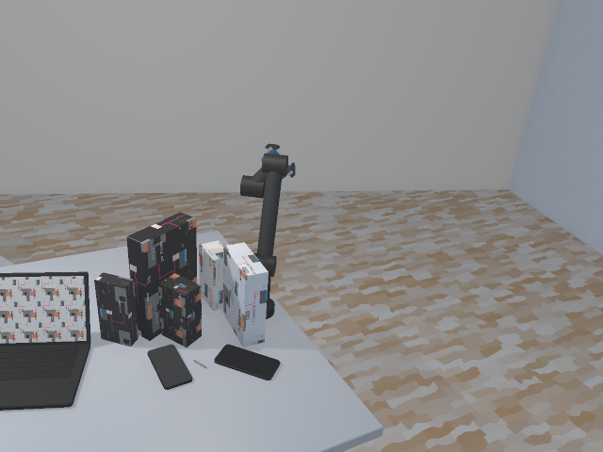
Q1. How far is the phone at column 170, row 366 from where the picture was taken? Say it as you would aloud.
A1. one hundred twenty-five centimetres

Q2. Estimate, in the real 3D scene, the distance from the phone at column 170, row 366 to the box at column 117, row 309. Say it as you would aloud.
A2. twenty centimetres

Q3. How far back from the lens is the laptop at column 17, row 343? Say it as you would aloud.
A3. one hundred twenty-six centimetres

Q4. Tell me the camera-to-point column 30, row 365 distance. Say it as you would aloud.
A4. one hundred twenty centimetres

